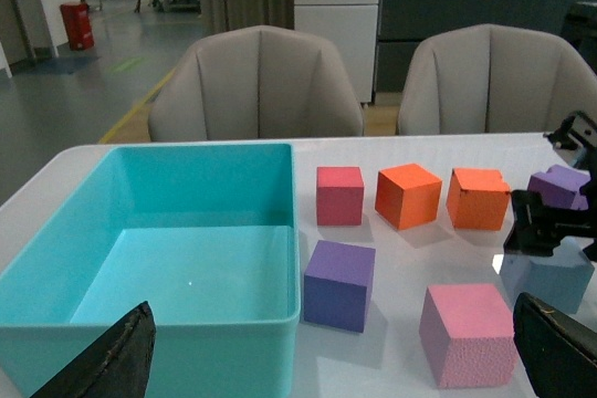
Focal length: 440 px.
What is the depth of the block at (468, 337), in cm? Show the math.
Actual span ≈ 8.4 cm
Edges: (468, 284), (468, 387)
Span in the image = 387 − 284 = 103 px
Distance from the camera = focal length × actual span ÷ span in the image = 440 × 8.4 ÷ 103 = 35.9 cm
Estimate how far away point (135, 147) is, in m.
0.571
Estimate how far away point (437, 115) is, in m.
0.961
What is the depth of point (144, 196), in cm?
60.4
